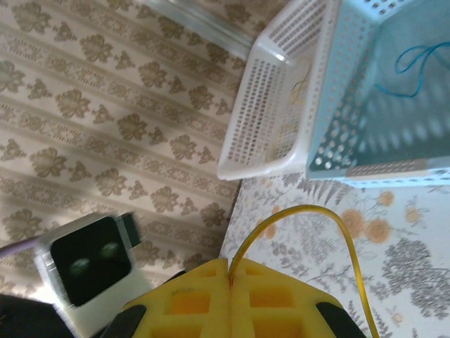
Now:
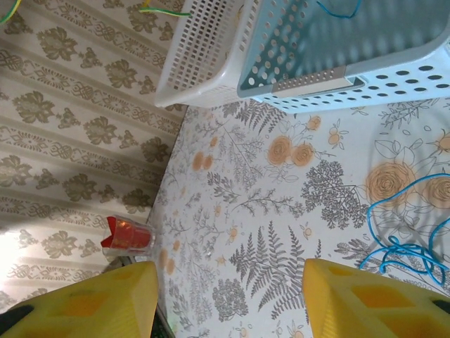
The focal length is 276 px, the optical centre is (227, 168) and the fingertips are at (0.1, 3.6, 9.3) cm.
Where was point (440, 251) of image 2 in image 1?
out of view
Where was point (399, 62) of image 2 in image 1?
out of view
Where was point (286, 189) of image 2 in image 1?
[364, 266]
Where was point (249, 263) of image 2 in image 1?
out of view
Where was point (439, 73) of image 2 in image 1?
out of view
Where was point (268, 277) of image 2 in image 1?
out of view
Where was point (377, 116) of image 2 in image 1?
out of view
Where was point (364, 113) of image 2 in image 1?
[444, 192]
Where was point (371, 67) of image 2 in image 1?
out of view
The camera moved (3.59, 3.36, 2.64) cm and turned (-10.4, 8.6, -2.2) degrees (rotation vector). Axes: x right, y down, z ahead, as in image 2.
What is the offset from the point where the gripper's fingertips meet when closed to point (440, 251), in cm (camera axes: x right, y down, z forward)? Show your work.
Match in image 1: out of view, so can't triangulate
Depth ≈ 19.3 cm
Right of the camera ≈ 15.2 cm
Down from the camera ≈ 5.9 cm
Offset = (right, down, depth) - fingertips = (15.2, 5.9, 19.3) - (0.1, 3.6, 9.3) = (15.1, 2.3, 10.0) cm
Between the fingers? no
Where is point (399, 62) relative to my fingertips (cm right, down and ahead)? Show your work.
Match in image 1: out of view, so can't triangulate
Depth ≈ 17.0 cm
Right of the camera ≈ 10.8 cm
Down from the camera ≈ -6.7 cm
Offset = (right, down, depth) - fingertips = (10.8, -6.7, 17.0) - (0.1, 3.6, 9.3) = (10.7, -10.3, 7.7) cm
Between the fingers? no
